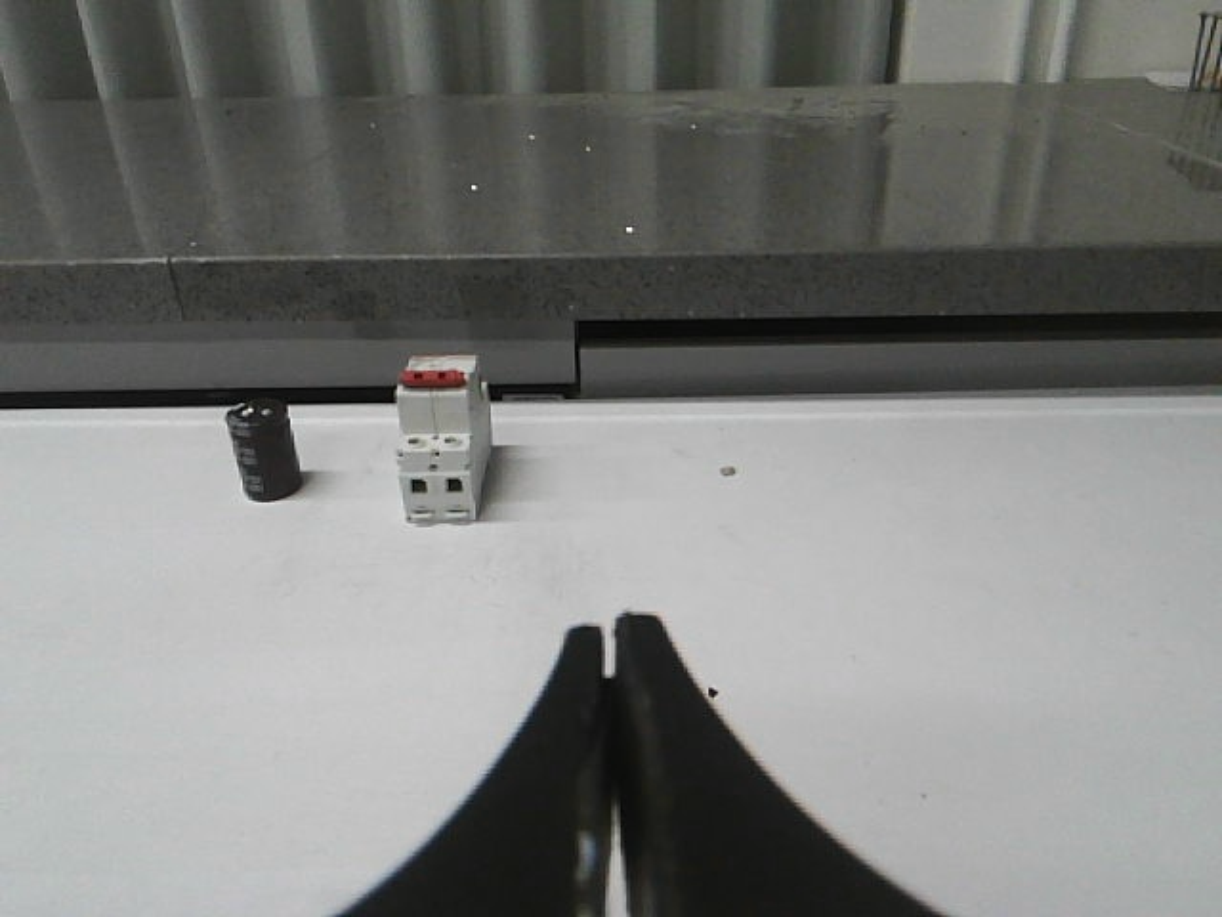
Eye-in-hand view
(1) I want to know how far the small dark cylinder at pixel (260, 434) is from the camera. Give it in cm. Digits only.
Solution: 47.5
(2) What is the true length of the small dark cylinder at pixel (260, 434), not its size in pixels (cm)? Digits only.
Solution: 5.3
